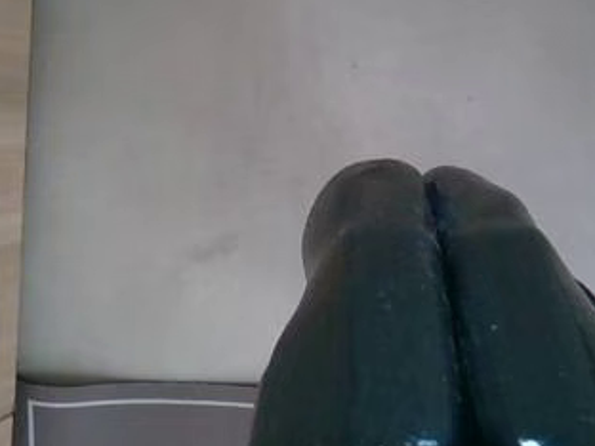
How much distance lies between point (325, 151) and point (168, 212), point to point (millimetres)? 142
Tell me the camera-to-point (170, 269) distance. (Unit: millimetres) 670
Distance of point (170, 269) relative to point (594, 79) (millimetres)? 383
